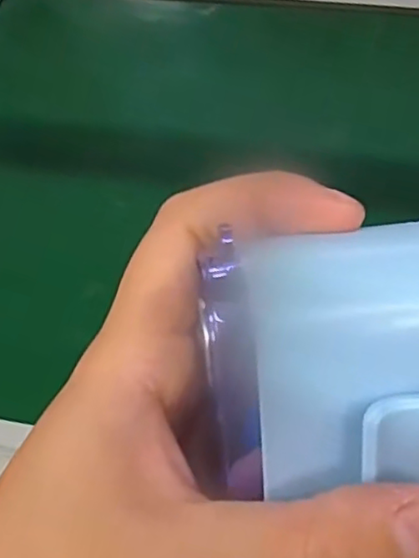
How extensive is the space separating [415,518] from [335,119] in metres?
0.563

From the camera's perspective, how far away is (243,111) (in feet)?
2.067

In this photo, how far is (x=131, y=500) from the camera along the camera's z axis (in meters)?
0.113

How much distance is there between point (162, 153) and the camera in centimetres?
64.9

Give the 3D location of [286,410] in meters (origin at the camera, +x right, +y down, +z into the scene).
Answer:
(0.013, 0.022, 0.106)

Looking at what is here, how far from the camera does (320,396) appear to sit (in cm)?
10.7

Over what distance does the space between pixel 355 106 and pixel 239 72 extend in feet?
0.390

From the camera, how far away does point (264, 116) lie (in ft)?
2.060

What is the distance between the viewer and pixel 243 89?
622 millimetres

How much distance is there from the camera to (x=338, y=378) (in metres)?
0.106

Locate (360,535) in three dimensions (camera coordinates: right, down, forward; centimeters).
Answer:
(2.4, 4.0, 9.7)

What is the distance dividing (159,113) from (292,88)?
13.5 centimetres

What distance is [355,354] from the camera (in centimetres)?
10.6

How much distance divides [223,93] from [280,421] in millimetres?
560

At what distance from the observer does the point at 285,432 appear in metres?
0.108

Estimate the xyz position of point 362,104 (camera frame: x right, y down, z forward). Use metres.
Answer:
(0.152, -0.173, 0.613)
